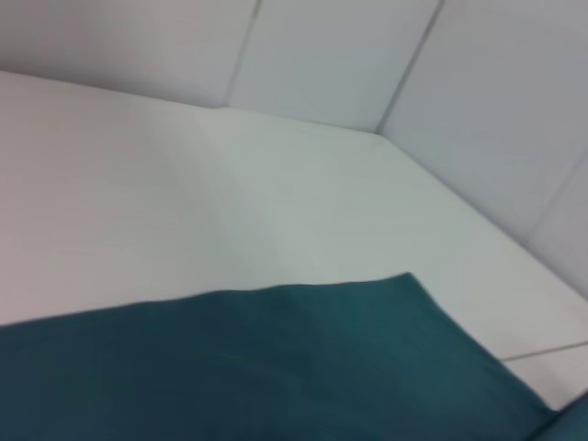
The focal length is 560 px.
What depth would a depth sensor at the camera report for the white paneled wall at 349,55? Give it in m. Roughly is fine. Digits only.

1.02

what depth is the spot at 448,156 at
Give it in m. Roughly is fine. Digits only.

1.07

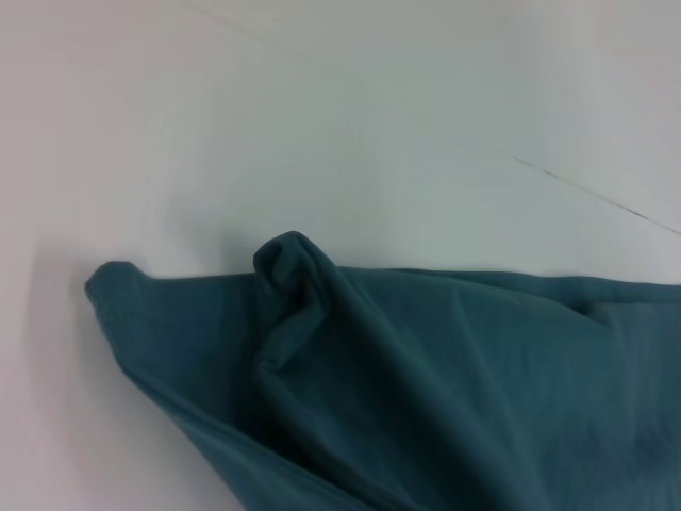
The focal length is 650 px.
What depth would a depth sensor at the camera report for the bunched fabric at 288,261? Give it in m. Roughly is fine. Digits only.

0.25

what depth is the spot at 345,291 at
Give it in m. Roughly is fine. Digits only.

0.26

